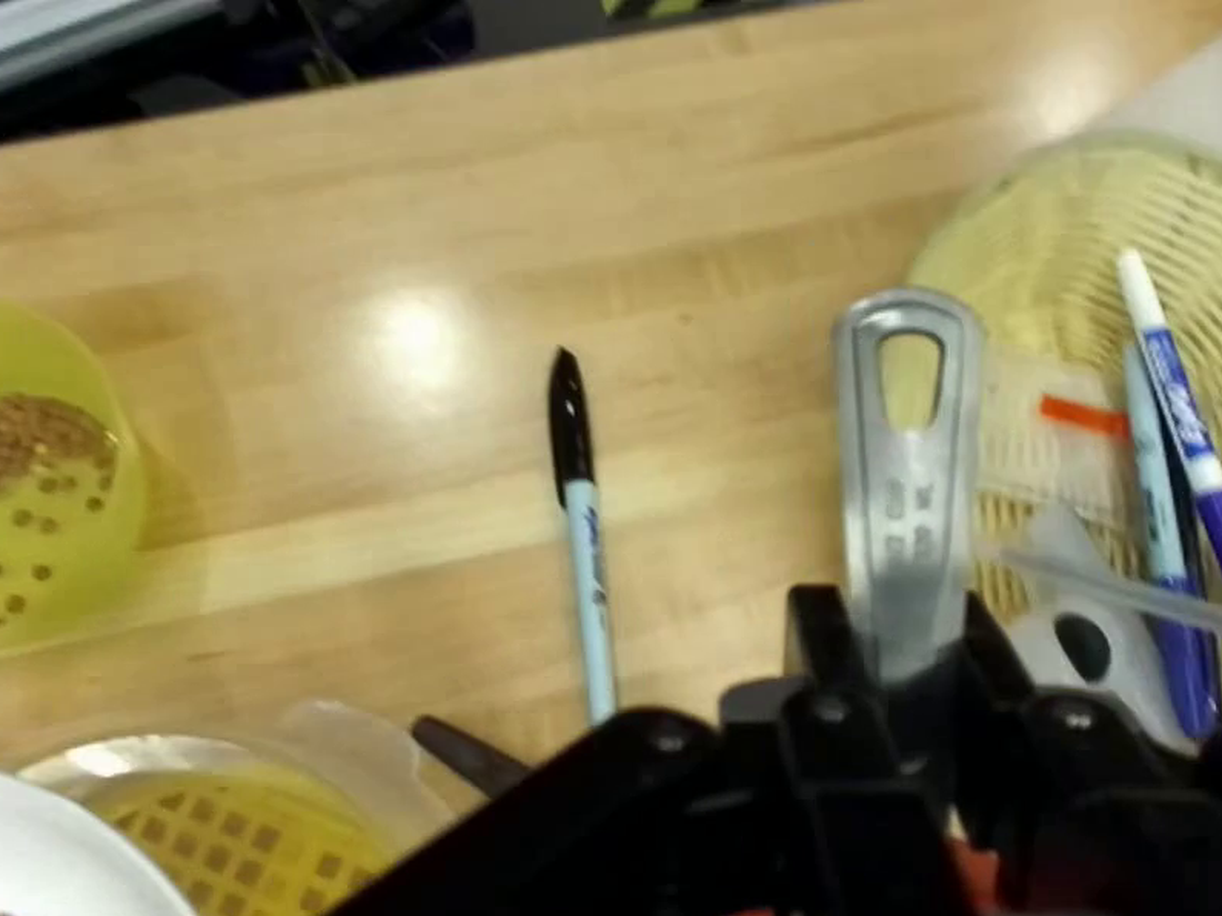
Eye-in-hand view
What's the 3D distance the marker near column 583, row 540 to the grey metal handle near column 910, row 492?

about 0.236 metres

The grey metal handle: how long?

about 0.052 metres

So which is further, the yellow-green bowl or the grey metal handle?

the yellow-green bowl

